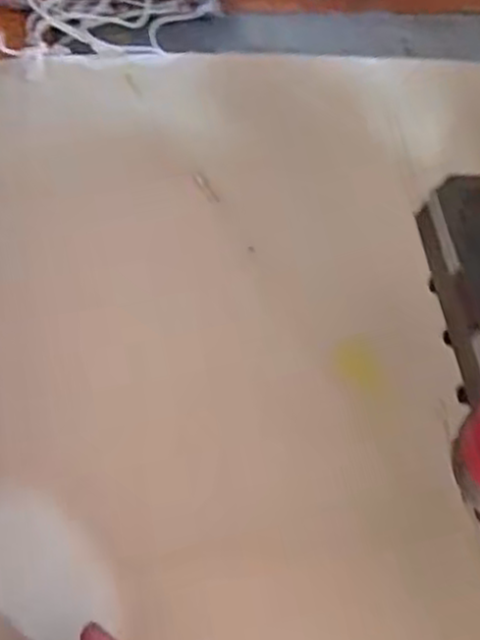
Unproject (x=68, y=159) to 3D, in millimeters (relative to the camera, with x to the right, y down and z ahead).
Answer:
(-114, -107, 470)

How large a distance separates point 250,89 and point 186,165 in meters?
0.07

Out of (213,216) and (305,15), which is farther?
(305,15)

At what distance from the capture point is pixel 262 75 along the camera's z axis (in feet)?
1.58

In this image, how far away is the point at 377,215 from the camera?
456 millimetres

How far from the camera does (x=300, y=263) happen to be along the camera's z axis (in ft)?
1.50

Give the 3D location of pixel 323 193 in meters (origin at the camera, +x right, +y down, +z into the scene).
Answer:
(0.053, -0.081, 0.459)

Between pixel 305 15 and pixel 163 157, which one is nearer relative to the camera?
pixel 163 157

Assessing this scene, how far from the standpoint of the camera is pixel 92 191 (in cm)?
46.9

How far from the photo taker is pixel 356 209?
1.504ft

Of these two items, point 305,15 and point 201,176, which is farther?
point 305,15

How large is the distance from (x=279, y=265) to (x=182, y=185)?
81 millimetres

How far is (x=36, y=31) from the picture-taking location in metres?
0.48

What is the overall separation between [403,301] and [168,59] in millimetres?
226

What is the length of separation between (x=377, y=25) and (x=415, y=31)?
0.03 metres

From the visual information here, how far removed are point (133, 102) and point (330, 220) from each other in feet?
0.50

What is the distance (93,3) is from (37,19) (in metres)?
0.04

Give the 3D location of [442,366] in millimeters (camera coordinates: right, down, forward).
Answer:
(114, 25, 427)

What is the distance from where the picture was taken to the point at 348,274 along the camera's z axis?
17.79 inches

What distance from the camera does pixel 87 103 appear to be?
474 mm

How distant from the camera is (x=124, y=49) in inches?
18.92
